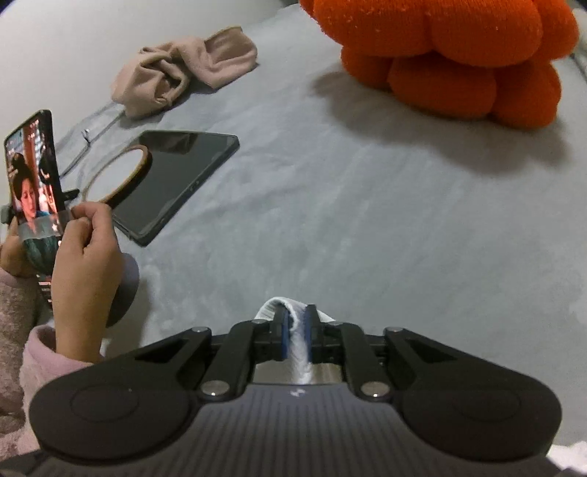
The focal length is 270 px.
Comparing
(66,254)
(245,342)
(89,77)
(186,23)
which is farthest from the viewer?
(186,23)

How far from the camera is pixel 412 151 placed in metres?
0.248

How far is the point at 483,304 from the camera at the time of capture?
0.498ft

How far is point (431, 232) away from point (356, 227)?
0.194 feet

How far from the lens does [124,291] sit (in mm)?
220

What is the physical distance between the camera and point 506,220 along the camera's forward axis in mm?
182

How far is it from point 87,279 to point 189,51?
500 millimetres

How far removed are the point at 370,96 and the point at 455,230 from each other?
0.235 metres

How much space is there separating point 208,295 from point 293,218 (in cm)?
9.2

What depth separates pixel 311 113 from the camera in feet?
1.054

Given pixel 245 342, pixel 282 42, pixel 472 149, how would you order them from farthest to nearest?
1. pixel 282 42
2. pixel 472 149
3. pixel 245 342

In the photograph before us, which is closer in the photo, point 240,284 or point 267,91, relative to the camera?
point 240,284

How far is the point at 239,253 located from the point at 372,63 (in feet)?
0.972

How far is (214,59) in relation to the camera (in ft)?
1.553

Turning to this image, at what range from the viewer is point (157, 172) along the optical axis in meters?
0.310

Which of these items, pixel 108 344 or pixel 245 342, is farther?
pixel 108 344

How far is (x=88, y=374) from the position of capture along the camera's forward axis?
5.0cm

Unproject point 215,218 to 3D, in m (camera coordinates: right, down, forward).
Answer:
(-0.074, -0.025, 0.245)

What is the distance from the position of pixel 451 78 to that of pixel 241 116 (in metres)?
0.280

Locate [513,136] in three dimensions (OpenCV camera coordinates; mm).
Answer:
(267, -134, 238)

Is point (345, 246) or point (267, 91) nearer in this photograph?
point (345, 246)

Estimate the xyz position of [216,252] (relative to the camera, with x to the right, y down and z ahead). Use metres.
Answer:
(-0.066, 0.007, 0.221)

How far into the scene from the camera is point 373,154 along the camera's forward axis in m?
0.254
